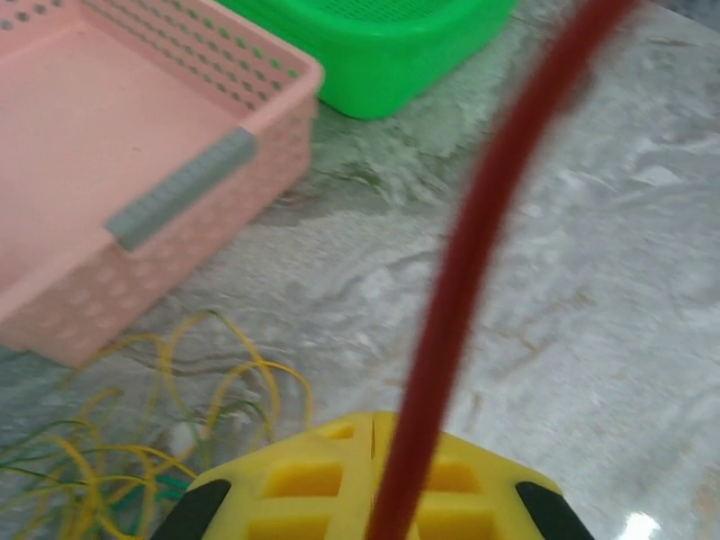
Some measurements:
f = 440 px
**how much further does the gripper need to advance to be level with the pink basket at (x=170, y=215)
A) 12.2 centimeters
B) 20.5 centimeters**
A

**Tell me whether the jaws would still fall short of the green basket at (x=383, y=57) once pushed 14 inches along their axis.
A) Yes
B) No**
B

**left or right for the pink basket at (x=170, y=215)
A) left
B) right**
A

